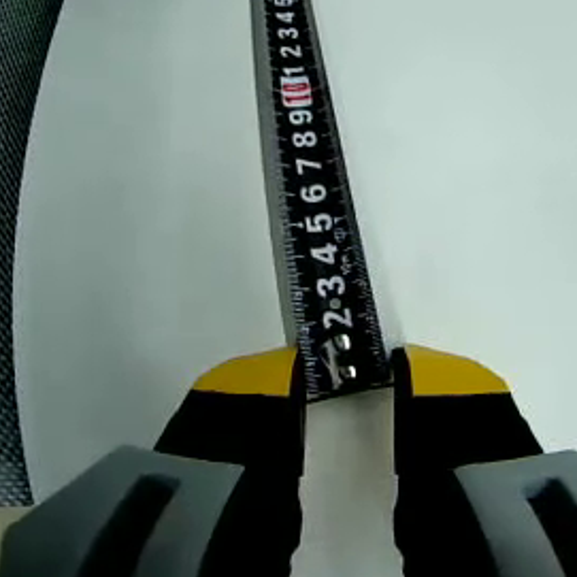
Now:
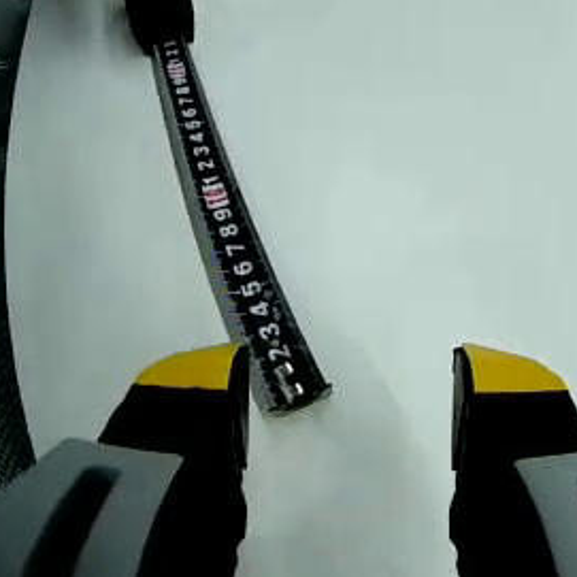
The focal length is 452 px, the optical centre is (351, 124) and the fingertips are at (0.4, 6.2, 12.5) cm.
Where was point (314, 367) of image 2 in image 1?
[378, 345]
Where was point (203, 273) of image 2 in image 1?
[261, 183]
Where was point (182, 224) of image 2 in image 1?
[246, 120]
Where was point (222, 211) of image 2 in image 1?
[301, 113]
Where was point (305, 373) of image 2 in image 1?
[365, 353]
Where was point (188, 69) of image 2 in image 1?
out of view
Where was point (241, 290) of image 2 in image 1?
[305, 223]
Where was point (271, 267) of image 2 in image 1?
[350, 194]
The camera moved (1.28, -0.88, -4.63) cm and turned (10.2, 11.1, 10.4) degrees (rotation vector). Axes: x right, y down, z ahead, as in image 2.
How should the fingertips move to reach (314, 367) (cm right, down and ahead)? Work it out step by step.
Same point in image 1: (378, 345)
Lens distortion: too large to triangulate
Estimated depth ≈ 15.4 cm
Right of the camera ≈ -1.4 cm
Down from the camera ≈ 9.3 cm
From the fingertips = (right, down, depth) − fingertips = (-1.4, 9.3, 15.4) − (0.4, 6.2, 12.5) = (-1.8, 3.1, 2.9) cm
Would closing now pinch that exact spot? no
